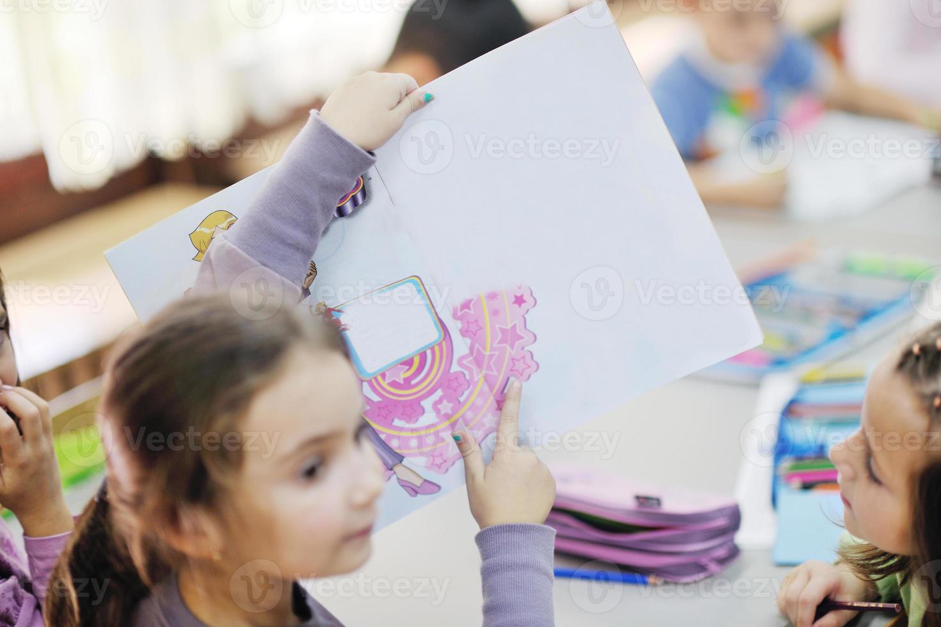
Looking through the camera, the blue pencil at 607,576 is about 1.4 m away.
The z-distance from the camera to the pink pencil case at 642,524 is 1.4 m.
